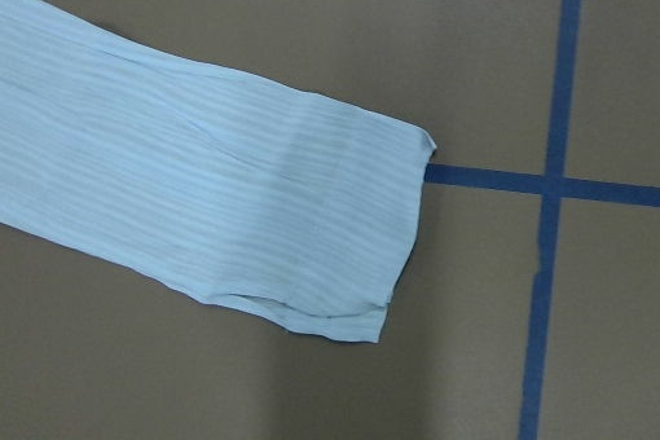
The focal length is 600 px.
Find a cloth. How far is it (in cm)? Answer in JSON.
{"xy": [254, 193], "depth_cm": 31.9}
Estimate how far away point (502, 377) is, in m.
0.31
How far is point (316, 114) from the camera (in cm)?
31.8
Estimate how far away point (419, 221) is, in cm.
31.5
